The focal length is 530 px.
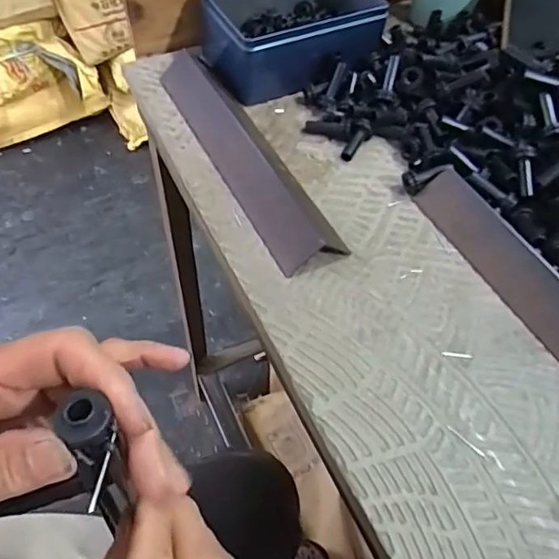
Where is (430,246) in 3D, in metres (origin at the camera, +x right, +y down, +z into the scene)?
(0.108, -0.024, 0.381)

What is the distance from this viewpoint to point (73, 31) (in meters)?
1.37

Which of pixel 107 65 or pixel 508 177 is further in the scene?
pixel 107 65

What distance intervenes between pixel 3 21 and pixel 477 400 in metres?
1.53

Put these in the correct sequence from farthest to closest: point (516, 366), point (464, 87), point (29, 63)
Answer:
1. point (29, 63)
2. point (464, 87)
3. point (516, 366)

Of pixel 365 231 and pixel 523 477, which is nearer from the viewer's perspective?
pixel 523 477

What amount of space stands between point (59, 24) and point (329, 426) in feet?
5.03

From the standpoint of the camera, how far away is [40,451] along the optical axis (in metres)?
0.17

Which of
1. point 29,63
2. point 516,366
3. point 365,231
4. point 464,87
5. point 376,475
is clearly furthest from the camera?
point 29,63

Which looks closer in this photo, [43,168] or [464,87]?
[464,87]

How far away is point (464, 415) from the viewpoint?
0.31 metres

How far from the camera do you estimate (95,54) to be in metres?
1.44

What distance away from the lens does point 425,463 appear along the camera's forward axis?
0.29 meters

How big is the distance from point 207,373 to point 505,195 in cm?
76.0

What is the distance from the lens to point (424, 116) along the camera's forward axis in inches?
16.79

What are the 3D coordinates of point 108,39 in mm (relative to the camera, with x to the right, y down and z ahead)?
(-467, -658, 1394)

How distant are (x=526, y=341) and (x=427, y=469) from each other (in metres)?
0.11

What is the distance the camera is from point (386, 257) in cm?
37.2

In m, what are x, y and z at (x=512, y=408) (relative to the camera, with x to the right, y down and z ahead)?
(0.136, 0.075, 0.316)

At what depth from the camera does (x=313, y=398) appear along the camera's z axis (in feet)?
1.01

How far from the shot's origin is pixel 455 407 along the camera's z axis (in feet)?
1.02

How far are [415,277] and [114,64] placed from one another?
1400mm

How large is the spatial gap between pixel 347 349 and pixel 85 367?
0.18m
